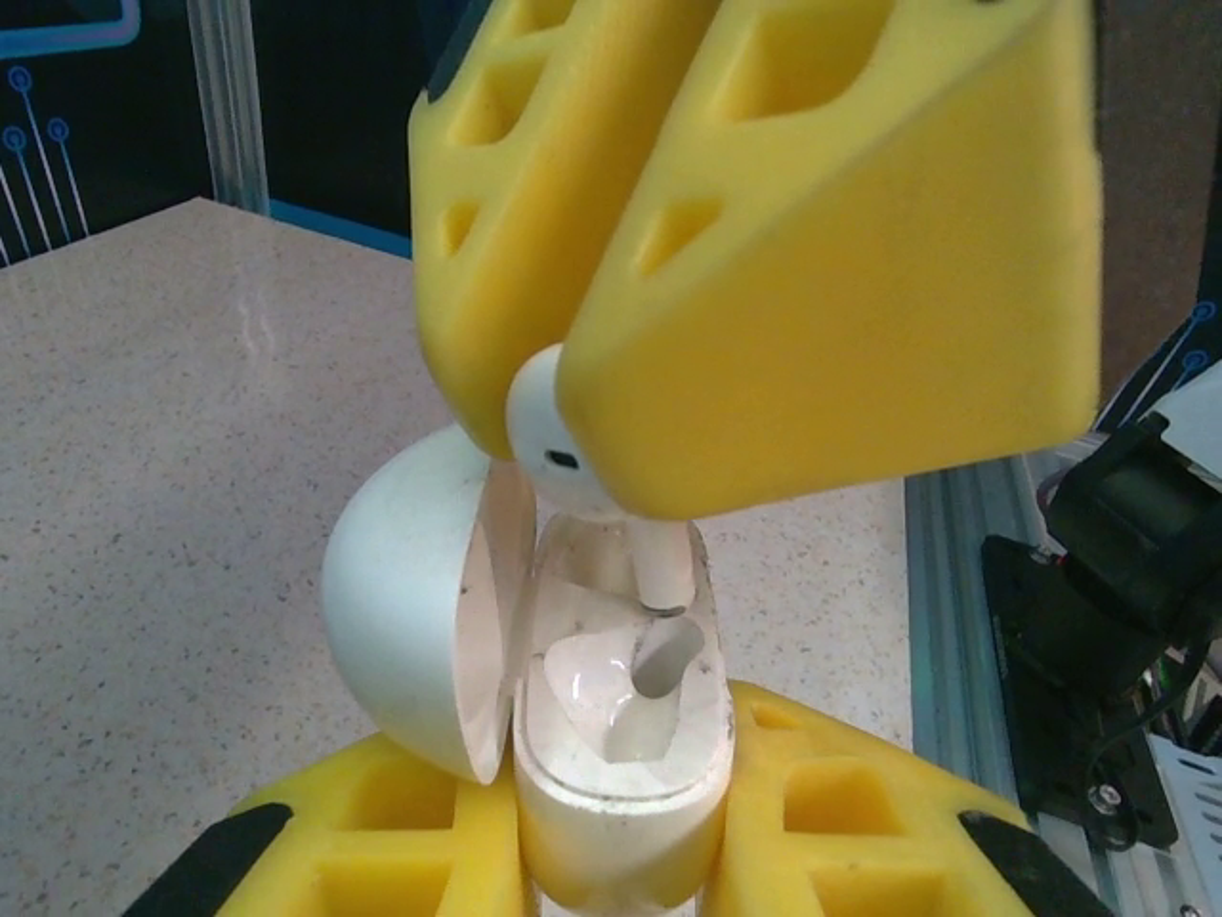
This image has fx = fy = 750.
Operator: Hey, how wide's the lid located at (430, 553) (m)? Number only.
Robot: 0.018
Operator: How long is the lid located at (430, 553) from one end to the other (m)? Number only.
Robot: 0.030
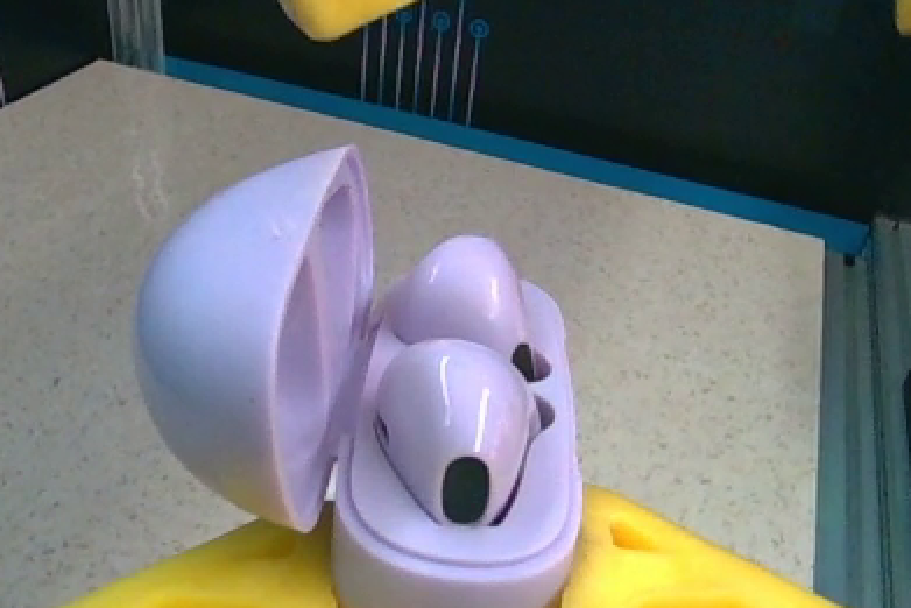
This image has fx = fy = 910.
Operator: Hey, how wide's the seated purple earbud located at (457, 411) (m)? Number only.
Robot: 0.013
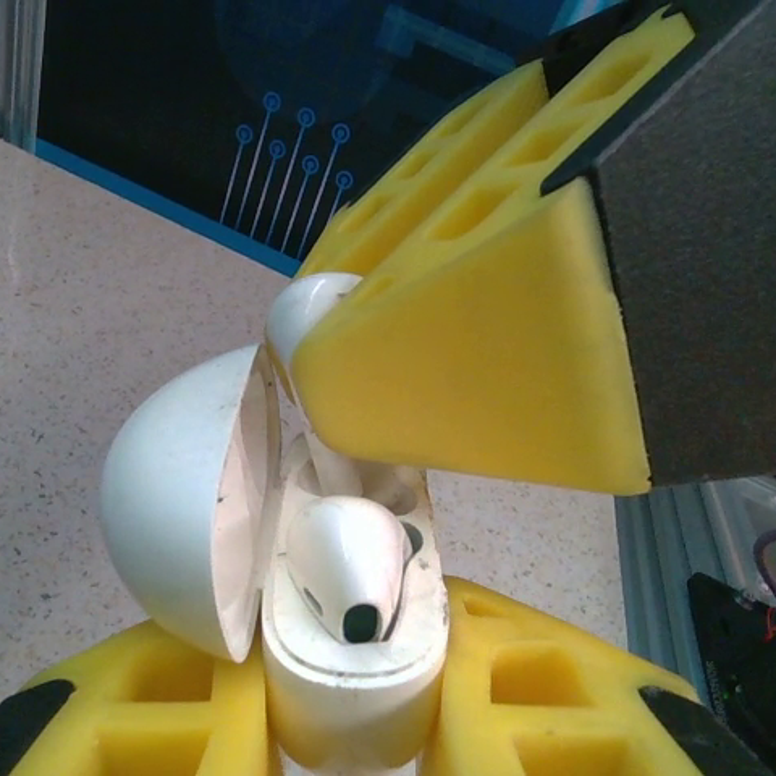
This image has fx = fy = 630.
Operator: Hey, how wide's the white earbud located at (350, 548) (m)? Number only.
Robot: 0.012
